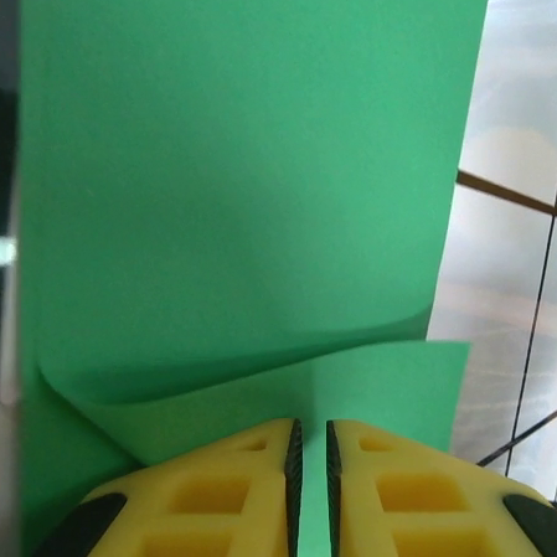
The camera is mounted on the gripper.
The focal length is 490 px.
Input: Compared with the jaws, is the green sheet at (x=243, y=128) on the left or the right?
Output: Left
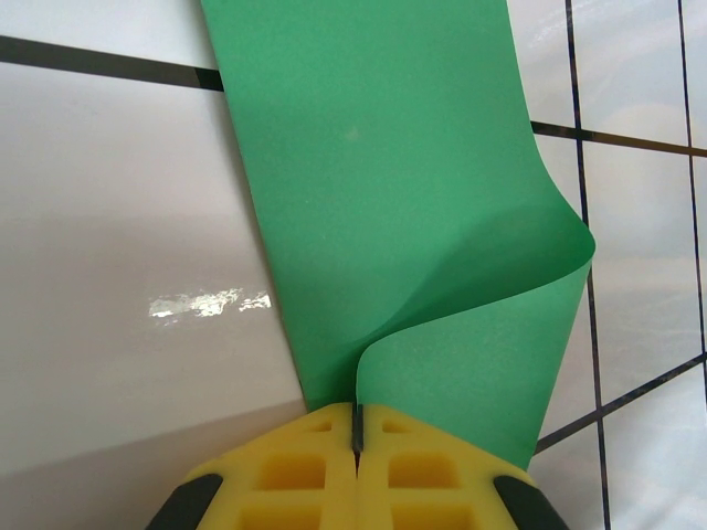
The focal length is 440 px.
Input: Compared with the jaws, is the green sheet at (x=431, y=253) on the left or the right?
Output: Right
